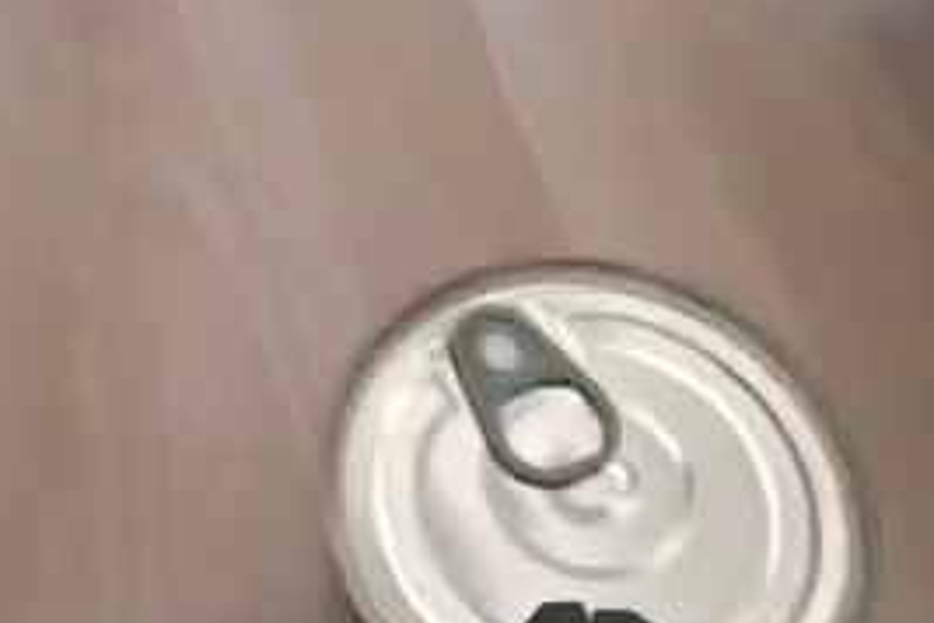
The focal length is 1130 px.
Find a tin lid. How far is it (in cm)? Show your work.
Position in the image: (592, 460)
Opposite edges: (337, 488), (851, 482)
Size in pixels = √((851 − 337)² + (488 − 482)²) = 514 px
Real size ≈ 8.0 cm
Depth = focal length × real size ÷ size in pixels = 1130 × 8.0 ÷ 514 = 17.6 cm
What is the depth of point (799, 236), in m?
0.268
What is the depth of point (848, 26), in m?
0.314
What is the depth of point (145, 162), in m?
0.241
